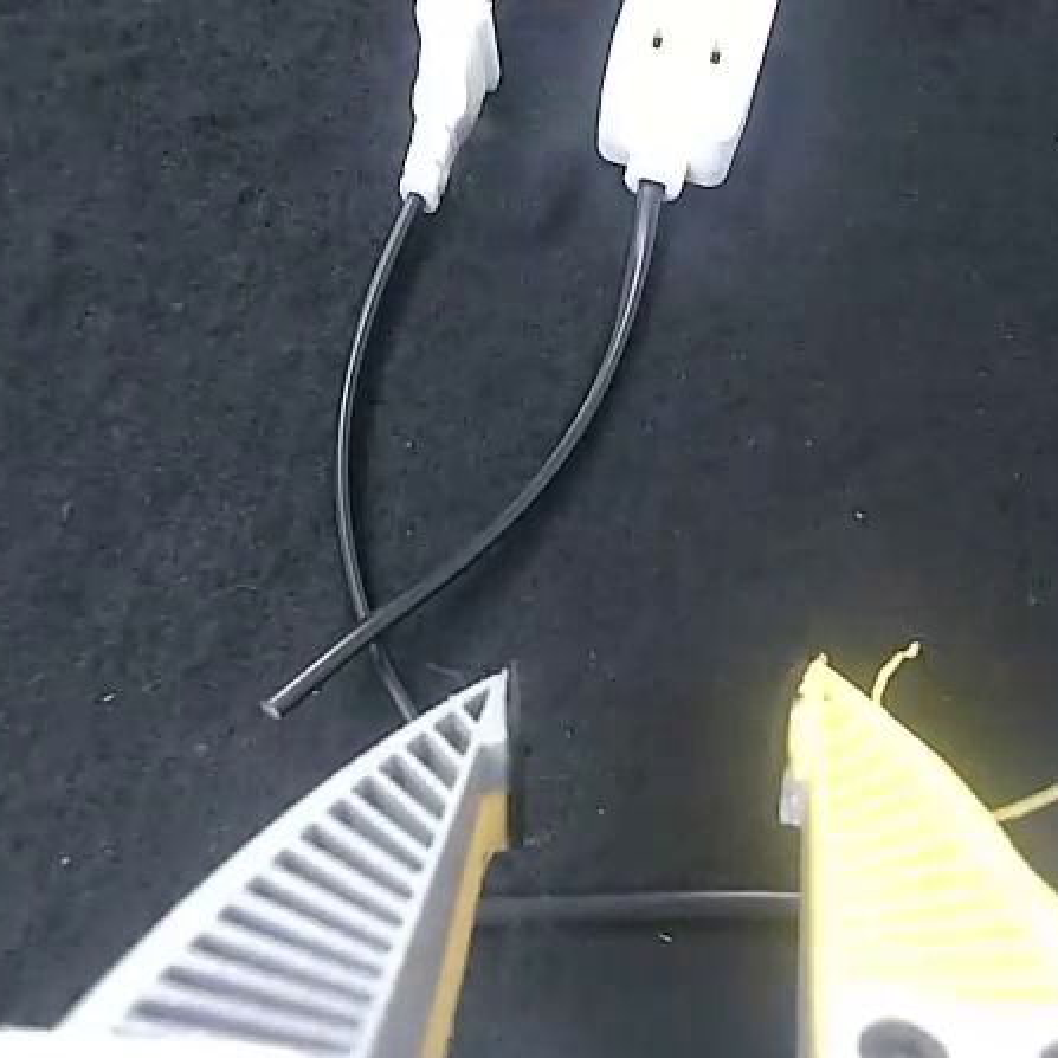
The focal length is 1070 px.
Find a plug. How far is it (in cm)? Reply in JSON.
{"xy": [687, 57], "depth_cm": 23.1}
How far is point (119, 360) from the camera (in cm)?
21.1
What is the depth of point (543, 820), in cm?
18.0
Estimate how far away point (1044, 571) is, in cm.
20.7
